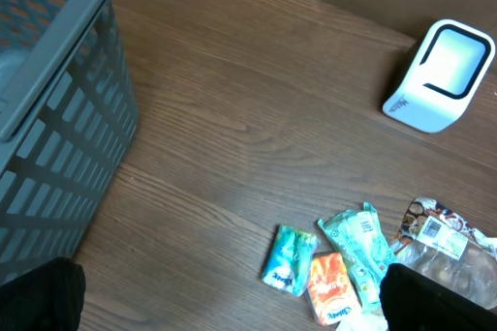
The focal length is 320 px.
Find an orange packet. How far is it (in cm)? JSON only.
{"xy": [335, 304], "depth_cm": 37.2}
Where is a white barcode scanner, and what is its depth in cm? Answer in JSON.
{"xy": [427, 103], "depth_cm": 41.1}
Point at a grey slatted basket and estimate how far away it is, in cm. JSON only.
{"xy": [29, 111], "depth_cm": 16.2}
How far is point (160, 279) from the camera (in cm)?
40.0
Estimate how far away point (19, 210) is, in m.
0.216
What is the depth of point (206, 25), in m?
0.492
